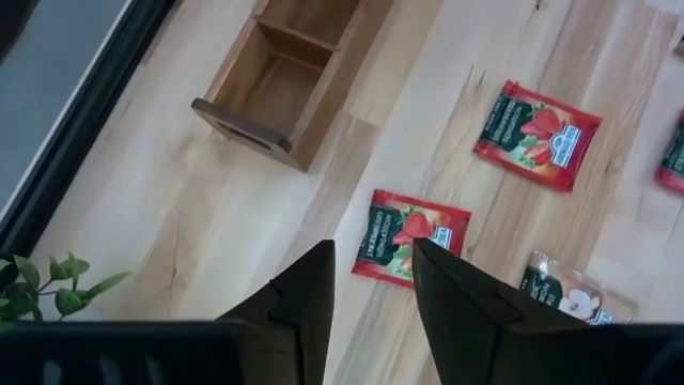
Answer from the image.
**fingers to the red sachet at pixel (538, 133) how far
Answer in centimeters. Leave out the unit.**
21.4

